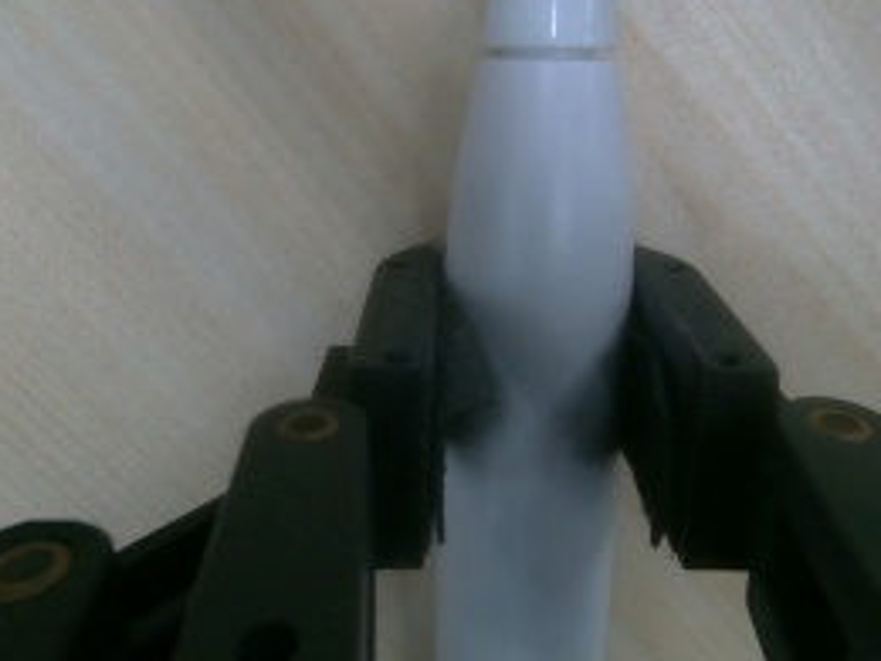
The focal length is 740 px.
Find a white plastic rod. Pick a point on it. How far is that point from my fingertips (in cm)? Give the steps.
Where the fingertips would meet: at (517, 310), depth ~ 11.2 cm
White plastic rod: at (537, 235), depth ~ 8.0 cm
Forward = object depth - fingertip depth = 8.0 - 11.2 = -3.2 cm
Right of the fingertips ~ 0.0 cm
Down from the fingertips ~ -1.0 cm
Straight-line distance = sqrt(forward**2 + right**2 + down**2) = sqrt((-3.2)**2 + 0.0**2 + (-1.0)**2) = 3.4 cm
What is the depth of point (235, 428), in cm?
12.0
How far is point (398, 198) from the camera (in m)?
0.108
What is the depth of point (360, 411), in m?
0.071
